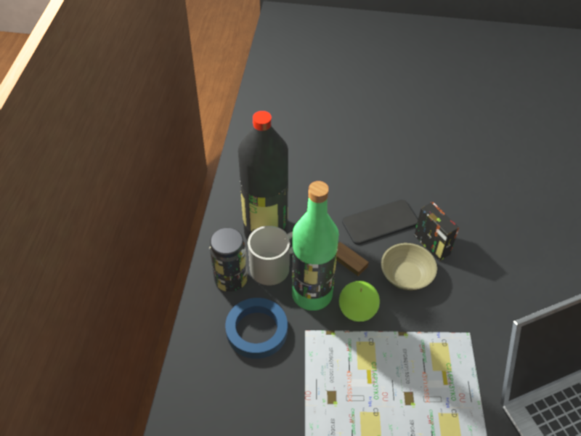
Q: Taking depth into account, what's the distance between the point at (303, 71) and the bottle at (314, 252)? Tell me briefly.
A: Roughly 70 centimetres.
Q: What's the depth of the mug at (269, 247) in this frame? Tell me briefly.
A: It's roughly 134 centimetres from the lens.
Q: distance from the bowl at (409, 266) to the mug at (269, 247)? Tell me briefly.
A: The distance is about 27 centimetres.
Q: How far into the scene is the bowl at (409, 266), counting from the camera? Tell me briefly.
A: 133 centimetres from the camera.
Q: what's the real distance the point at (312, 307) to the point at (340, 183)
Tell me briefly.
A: My estimate is 32 centimetres.
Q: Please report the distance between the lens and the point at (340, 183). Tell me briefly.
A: The point at (340, 183) sits about 147 centimetres away.
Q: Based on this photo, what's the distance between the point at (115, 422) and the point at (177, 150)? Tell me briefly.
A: Around 78 centimetres, point to point.
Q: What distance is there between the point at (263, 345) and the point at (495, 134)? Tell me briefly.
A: ~75 centimetres
